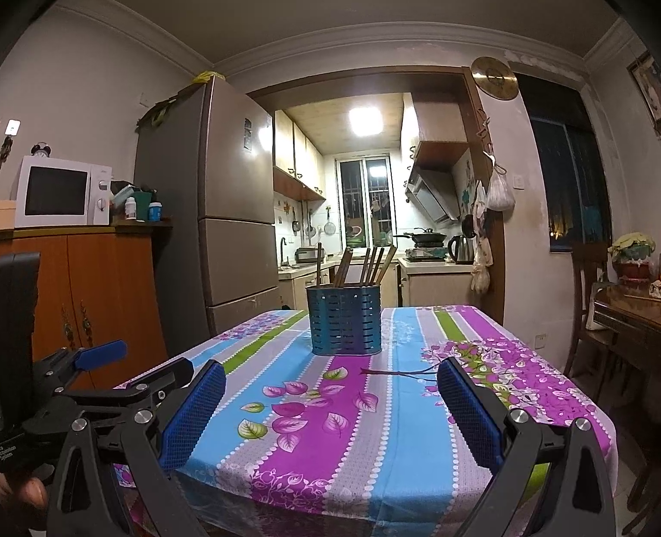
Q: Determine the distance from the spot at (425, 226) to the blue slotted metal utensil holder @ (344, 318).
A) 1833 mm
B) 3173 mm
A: B
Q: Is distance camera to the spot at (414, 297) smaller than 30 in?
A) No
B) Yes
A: A
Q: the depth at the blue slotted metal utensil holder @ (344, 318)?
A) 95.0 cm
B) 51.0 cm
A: B
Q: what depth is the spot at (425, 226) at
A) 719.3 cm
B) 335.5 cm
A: B
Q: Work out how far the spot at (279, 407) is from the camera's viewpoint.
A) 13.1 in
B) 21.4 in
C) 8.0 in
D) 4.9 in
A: A
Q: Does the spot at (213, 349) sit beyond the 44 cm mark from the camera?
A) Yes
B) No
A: A
